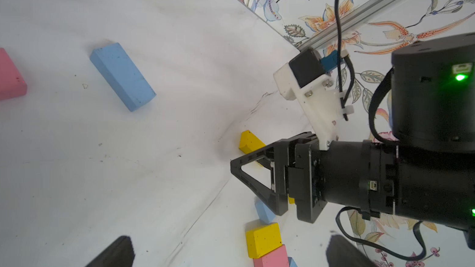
Operator: Counting sideways only, which of the yellow block at x=263, y=238 or the blue block at x=117, y=69 sits farther from the left side of the frame?
Robot: the yellow block
Operator: If this photo were flipped top-to-bottom, on which side would the blue block at x=117, y=69 appear, right or left?
Robot: left
